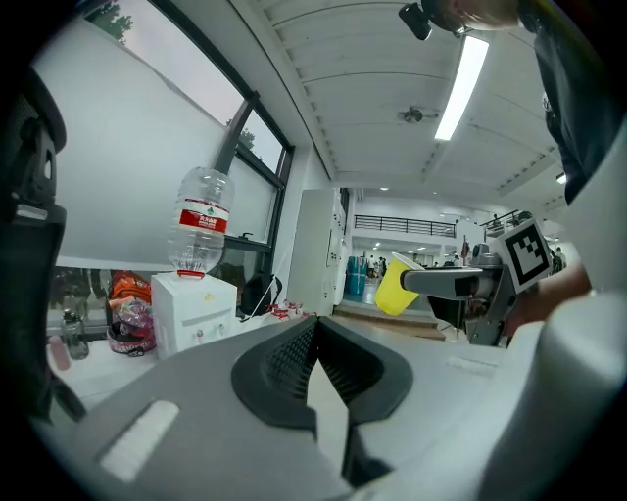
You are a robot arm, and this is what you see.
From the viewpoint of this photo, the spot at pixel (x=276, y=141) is 1.6 m away.
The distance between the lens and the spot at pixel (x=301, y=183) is 1.7 m.
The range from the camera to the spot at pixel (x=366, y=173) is 2.6 m.
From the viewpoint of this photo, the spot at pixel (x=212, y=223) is 0.5 m away.
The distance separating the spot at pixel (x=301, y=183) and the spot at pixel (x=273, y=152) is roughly 0.5 m.
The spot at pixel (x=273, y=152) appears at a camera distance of 1.6 m.
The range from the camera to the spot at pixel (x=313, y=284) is 1.5 m.
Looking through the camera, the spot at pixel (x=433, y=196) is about 4.9 m away.
